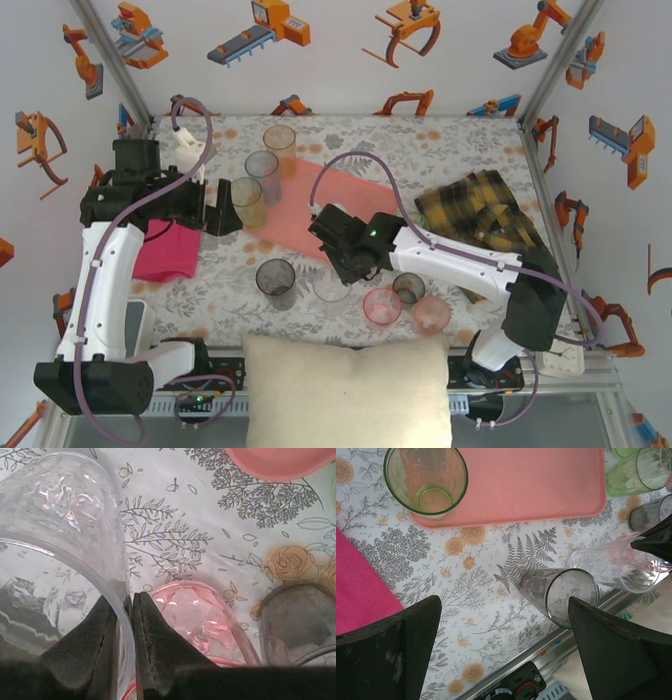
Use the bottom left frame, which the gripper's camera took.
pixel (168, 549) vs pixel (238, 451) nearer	Pixel (238, 451)
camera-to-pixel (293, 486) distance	243mm
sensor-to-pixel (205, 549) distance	262mm
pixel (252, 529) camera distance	256mm
